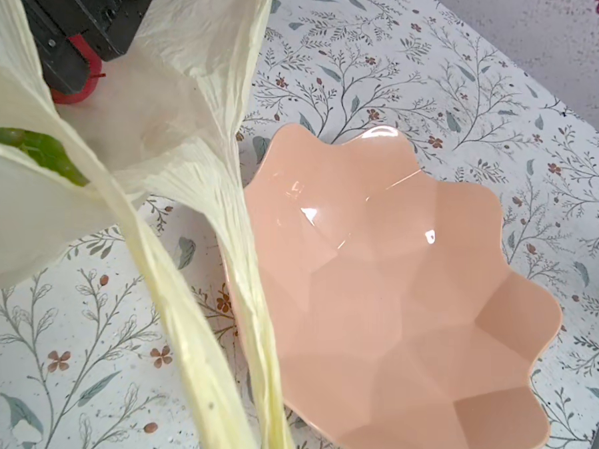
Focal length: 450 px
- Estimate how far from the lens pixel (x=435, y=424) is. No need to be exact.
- 0.29 m
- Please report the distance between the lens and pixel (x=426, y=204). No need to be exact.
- 0.39 m
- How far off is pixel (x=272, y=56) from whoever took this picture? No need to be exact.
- 0.48 m
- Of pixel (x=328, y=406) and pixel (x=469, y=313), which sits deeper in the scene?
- pixel (x=469, y=313)
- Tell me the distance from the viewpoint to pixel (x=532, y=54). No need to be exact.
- 0.70 m
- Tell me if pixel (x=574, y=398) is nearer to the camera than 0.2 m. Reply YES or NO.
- NO
